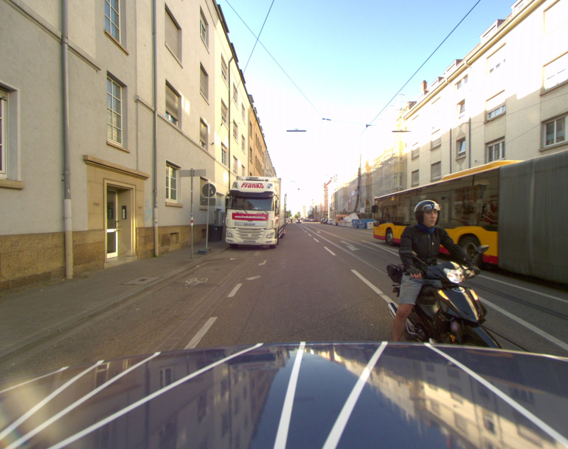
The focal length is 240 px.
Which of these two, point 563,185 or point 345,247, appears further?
point 345,247

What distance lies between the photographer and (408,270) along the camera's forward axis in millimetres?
2341

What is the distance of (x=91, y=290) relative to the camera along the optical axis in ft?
18.7

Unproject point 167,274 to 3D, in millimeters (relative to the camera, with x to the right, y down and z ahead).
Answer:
(-3265, 1421, 7247)

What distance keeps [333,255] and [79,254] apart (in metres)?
8.37

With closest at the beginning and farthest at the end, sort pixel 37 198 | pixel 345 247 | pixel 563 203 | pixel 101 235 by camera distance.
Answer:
pixel 563 203
pixel 37 198
pixel 101 235
pixel 345 247

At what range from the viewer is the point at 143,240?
352 inches

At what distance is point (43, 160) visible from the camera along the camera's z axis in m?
5.55

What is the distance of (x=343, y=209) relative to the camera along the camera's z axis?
62.8 meters

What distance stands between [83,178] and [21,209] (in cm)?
160

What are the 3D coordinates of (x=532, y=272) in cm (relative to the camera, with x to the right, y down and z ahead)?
(540, 104, 481)

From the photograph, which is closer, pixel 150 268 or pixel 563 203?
pixel 563 203

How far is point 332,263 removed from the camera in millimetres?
8723

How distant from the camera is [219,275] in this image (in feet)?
24.2

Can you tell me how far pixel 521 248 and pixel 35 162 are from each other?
10.6 meters

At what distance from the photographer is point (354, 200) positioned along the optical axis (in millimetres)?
49087

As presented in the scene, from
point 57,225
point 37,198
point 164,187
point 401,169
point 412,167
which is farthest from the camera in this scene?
point 401,169

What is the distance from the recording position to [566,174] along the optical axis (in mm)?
4174

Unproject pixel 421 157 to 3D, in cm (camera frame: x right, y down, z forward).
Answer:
(1581, -762, 2631)

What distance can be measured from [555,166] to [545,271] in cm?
214

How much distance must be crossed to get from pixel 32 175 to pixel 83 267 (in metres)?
2.38

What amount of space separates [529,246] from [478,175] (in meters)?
2.60

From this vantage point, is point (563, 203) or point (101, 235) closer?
point (563, 203)
